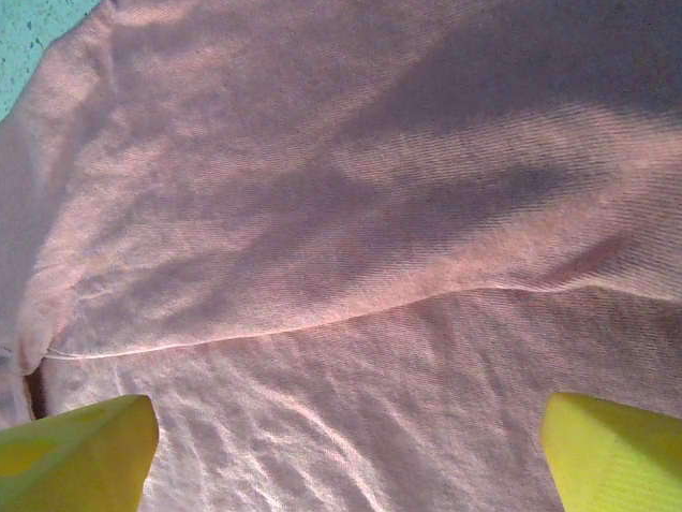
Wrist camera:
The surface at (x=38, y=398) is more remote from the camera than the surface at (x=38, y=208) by 0.074m.
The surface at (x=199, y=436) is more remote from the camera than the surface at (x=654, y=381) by 0.109m.
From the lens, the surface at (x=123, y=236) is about 0.202m away.
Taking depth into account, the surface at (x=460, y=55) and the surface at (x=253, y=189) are 0.082m apart.
